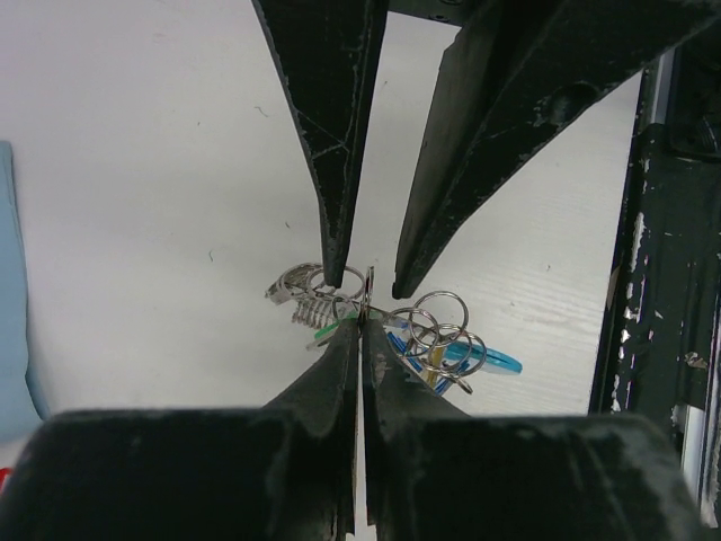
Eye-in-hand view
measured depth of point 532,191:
34.3 cm
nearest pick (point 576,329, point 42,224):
point 576,329
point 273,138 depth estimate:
37.8 cm
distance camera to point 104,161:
39.1 cm
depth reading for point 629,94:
35.4 cm
